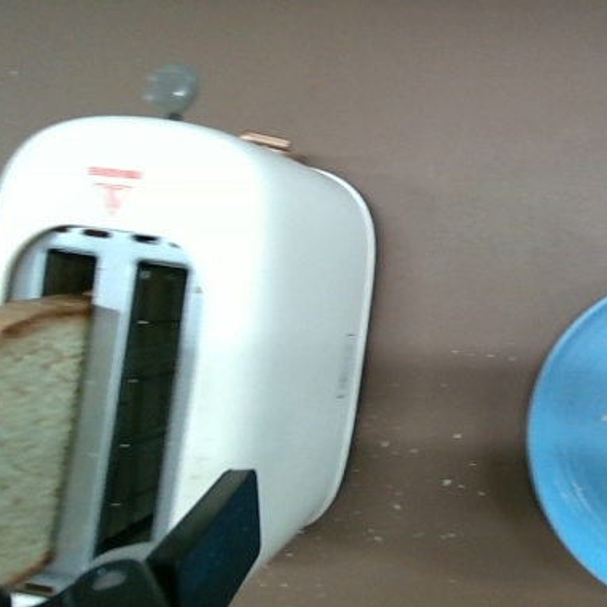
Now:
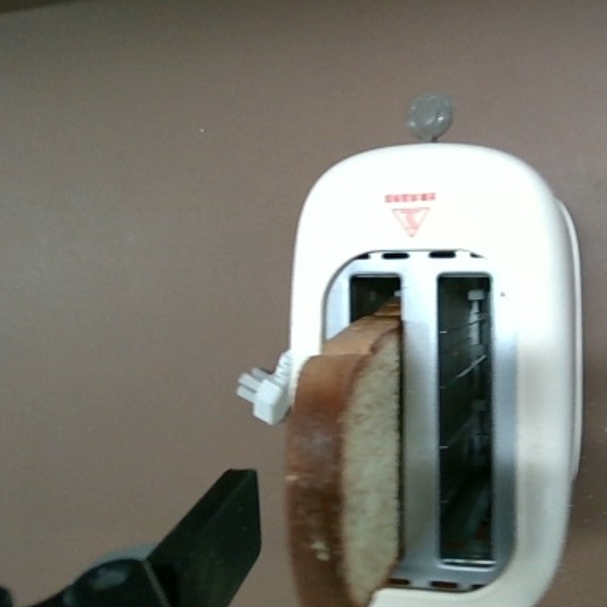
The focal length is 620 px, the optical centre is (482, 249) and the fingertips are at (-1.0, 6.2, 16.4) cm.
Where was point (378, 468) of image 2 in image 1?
[8, 462]
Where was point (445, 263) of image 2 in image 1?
[145, 249]
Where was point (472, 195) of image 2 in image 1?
[180, 179]
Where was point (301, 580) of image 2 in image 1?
out of view
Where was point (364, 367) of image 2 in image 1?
out of view
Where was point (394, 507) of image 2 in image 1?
[44, 505]
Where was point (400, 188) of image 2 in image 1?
[106, 162]
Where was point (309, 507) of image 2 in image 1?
out of view
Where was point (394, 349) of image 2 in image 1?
[70, 334]
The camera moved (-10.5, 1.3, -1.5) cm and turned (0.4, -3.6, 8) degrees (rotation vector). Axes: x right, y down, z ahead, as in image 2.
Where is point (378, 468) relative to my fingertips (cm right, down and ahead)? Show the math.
Same point in image 1: (8, 462)
Lens distortion: small
Without the rotation = (8, 462) rotated by (-0.4, 3.6, -8) degrees = (98, 516)
Disparity in x = 98 - 378 = -280 px
Pixels from centre = 98 - 482 = -384 px
Depth = (focal length × move right - pixels from centre × move ahead) / disparity = (620 × (-10.5) - (-384) × (-1.5)) / (-280) = (-6510 - 576) / (-280) = -7086 / (-280) = 25.3 cm
Right of the camera = (x - centre x) × depth / focal length = (378 - 482) × 25.3 / 620 = -4.2 cm
Down from the camera = (y - centre y) × depth / focal length = (468 - 249) × 25.3 / 620 = 8.9 cm
Offset = (right, down, depth) - fingertips = (-4.2, 8.9, 25.3) - (-1.0, 6.2, 16.4) = (-3.2, 2.7, 8.9) cm
Between the fingers? no
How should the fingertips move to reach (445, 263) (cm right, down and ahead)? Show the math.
Same point in image 1: (145, 249)
Lens distortion: small
Without the rotation = (145, 249) rotated by (-0.4, 3.6, -8) degrees = (197, 296)
Disparity in x = 197 - 445 = -248 px
Pixels from centre = 197 - 482 = -285 px
Depth = (focal length × move right - pixels from centre × move ahead) / disparity = (620 × (-10.5) - (-285) × (-1.5)) / (-248) = (-6510 - 427.5) / (-248) = -6937.5 / (-248) = 28.0 cm
Right of the camera = (x - centre x) × depth / focal length = (445 - 482) × 28.0 / 620 = -1.7 cm
Down from the camera = (y - centre y) × depth / focal length = (263 - 249) × 28.0 / 620 = 0.6 cm
Offset = (right, down, depth) - fingertips = (-1.7, 0.6, 28.0) - (-1.0, 6.2, 16.4) = (-0.7, -5.6, 11.6) cm
Between the fingers? no
